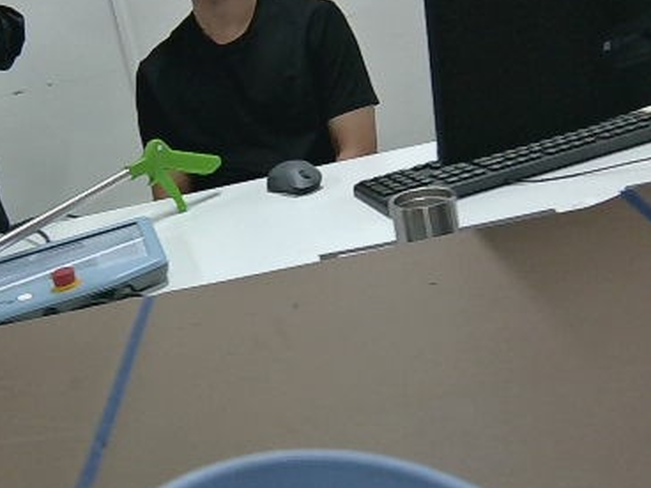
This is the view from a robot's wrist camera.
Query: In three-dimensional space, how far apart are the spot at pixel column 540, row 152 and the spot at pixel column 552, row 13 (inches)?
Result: 16.7 inches
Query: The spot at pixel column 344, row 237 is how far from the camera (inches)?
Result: 40.0 inches
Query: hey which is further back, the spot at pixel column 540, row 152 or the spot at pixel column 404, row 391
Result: the spot at pixel column 540, row 152
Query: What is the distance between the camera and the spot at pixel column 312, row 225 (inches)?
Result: 42.7 inches
